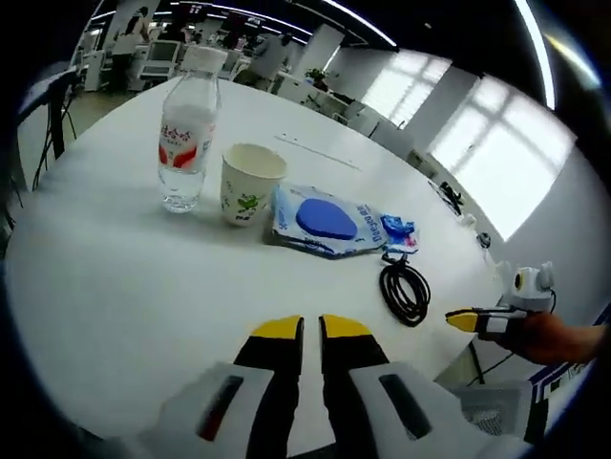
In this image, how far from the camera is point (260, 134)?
1.447 feet

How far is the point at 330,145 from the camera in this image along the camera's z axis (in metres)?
0.631

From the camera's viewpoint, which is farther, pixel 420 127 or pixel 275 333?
pixel 420 127

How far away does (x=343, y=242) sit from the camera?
297 mm

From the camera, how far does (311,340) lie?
7.17 inches

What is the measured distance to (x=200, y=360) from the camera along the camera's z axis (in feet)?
0.397

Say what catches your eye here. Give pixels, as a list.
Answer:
- white table [115,287]

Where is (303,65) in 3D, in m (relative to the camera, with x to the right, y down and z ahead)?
(-0.250, -4.632, 4.398)

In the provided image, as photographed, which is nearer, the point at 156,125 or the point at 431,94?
the point at 156,125

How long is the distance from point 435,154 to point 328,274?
119.04 inches

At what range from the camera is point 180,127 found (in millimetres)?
128

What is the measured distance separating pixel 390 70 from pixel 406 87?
85.1cm

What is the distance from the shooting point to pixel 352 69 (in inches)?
170.63

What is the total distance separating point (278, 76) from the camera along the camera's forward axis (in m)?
2.354

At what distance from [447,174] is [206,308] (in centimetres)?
295.9

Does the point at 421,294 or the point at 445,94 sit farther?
the point at 445,94

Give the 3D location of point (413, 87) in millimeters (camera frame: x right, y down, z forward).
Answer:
(1940, -2661, 2782)

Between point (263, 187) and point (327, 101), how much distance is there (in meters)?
3.533
